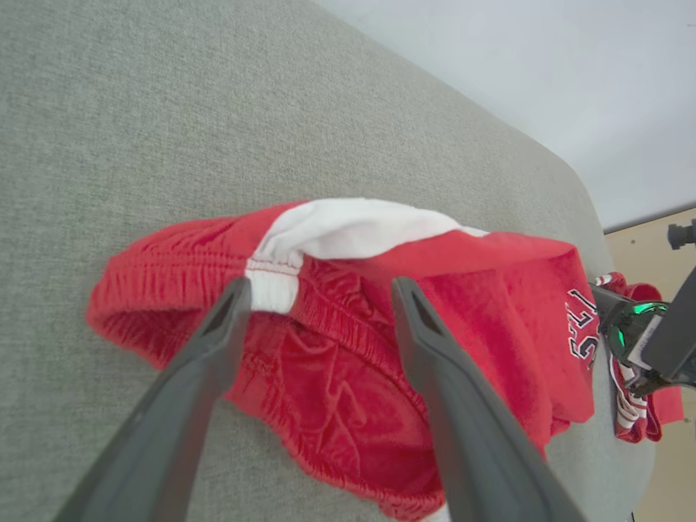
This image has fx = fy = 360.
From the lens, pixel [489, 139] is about 34.5 centimetres away.
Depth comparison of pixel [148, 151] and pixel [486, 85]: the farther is pixel [486, 85].
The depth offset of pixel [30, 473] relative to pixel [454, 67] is -40.7 centimetres.
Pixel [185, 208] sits 13.1 centimetres from the camera.
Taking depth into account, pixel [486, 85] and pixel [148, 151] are 54.3 centimetres apart.
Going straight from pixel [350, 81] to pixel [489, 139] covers 17.9 centimetres.
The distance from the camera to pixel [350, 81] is 22.6 centimetres.
